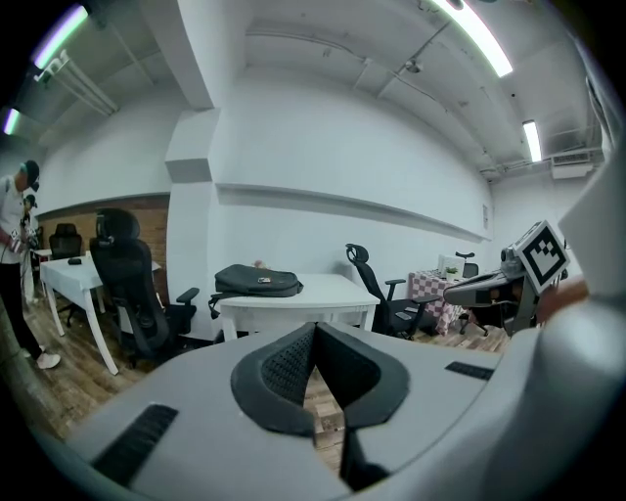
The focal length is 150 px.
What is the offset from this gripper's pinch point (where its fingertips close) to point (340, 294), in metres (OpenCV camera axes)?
(0.140, 0.188, 0.677)

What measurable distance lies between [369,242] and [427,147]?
177.8 cm

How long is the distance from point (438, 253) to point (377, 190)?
5.007 ft

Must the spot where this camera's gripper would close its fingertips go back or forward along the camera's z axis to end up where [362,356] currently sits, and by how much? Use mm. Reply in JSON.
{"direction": "back", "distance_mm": 49}

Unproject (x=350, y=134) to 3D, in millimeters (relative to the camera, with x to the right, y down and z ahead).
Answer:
(379, -1197, 1272)

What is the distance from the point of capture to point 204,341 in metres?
1.014

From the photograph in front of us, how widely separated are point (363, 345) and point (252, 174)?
52.48 inches

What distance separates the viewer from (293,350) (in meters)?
0.077

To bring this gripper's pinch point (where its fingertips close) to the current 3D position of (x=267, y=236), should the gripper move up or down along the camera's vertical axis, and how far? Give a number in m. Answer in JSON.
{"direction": "up", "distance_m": 0.180}

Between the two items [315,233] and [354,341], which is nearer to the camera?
[354,341]

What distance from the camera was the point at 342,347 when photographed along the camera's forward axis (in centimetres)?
7.4

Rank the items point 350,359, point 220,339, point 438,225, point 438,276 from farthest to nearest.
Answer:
point 438,225
point 438,276
point 220,339
point 350,359

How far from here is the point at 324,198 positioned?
1402mm

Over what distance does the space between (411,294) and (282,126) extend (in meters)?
2.357

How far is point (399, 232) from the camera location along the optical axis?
1.648m

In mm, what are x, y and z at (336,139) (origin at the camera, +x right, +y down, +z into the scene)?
(226, -1088, 1240)

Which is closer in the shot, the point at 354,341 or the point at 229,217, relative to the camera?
the point at 354,341

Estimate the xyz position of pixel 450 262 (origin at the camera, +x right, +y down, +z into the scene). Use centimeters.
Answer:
(154.1, 14.2, 131.4)

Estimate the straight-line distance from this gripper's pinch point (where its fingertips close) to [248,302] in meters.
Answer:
0.577

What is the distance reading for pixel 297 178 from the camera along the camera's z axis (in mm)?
1179

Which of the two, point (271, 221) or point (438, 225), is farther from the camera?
point (438, 225)

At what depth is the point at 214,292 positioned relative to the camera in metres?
1.124

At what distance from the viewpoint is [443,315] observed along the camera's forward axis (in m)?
1.234

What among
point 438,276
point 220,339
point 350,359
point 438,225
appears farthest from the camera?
point 438,225

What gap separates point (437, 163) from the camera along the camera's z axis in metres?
1.634

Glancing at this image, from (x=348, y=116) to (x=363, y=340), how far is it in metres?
1.938

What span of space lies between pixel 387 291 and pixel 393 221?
0.840m
